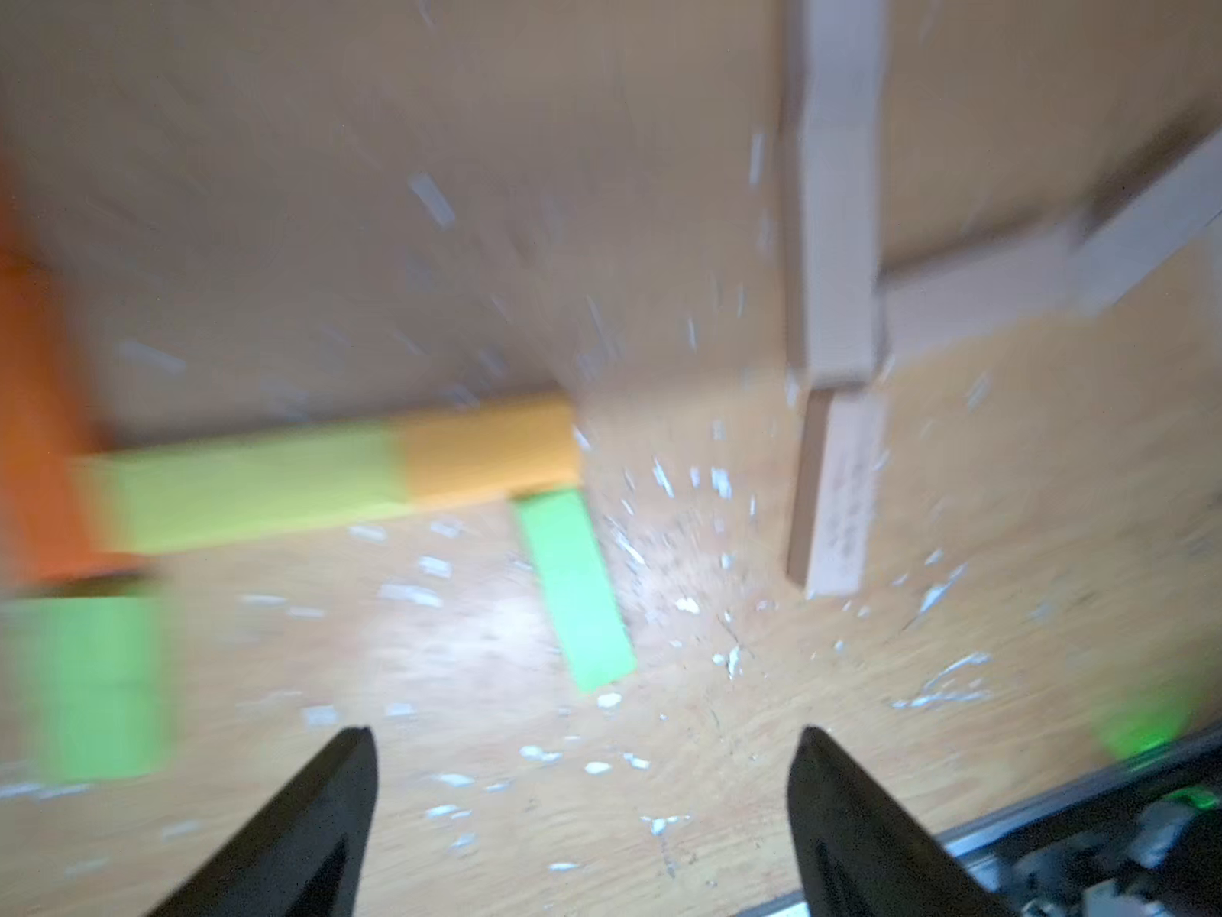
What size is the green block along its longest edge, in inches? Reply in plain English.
I'd say 3.1 in.
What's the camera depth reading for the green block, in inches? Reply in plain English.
That's 7.7 in.
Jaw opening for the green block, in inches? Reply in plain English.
Somewhere near 1.0 in.
